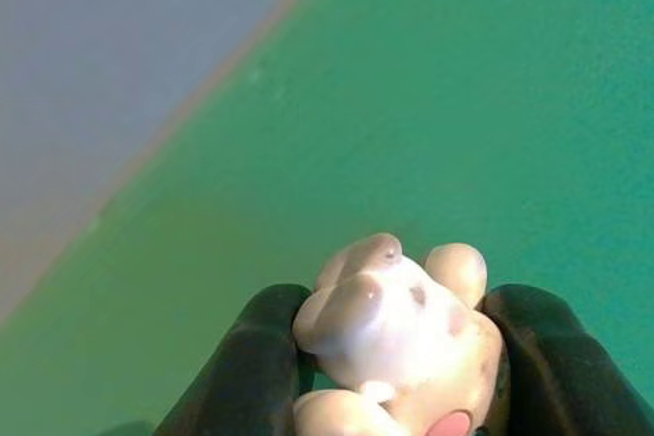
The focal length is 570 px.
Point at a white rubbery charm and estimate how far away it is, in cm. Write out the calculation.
Position in the image: (394, 328)
Edges: (333, 379), (507, 376)
Size in pixels = sqrt((507 - 333)^2 + (379 - 376)^2) = 174 px
True size: about 2.4 cm
Distance = focal length * true size / size in pixels = 570 * 2.4 / 174 = 7.9 cm
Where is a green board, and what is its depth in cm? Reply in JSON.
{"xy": [561, 103], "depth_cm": 10.2}
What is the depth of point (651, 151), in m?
0.101
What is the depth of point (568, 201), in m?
0.105
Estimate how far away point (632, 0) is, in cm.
9.6
